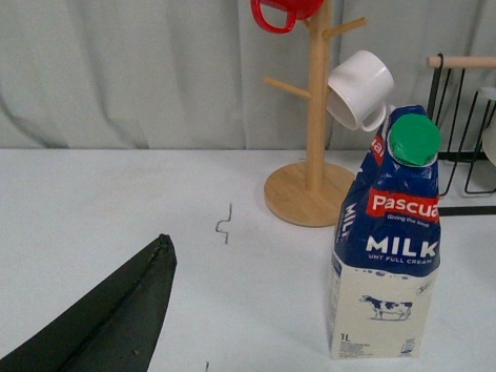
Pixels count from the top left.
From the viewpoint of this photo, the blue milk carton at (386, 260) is 27.4 cm away.
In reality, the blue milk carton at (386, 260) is 7.1 cm wide.
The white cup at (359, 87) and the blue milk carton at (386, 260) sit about 23.4 cm from each other.
